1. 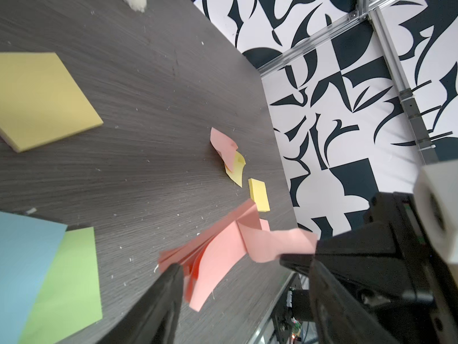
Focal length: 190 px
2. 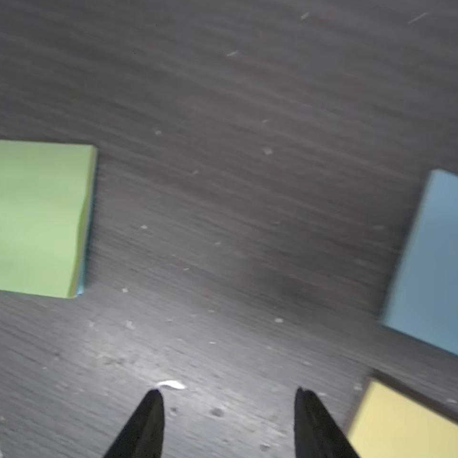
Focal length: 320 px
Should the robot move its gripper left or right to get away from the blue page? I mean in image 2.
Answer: left
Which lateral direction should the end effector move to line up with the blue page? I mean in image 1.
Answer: left
